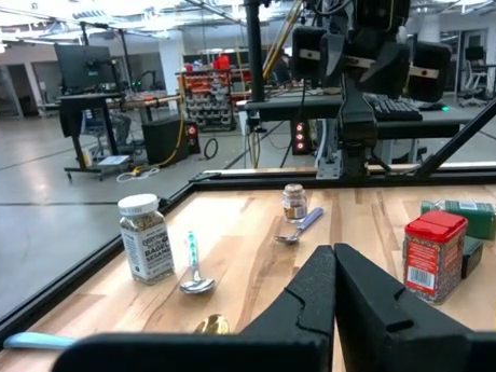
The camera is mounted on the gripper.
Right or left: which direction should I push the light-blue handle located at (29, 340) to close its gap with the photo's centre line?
right
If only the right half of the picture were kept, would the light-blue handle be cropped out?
yes
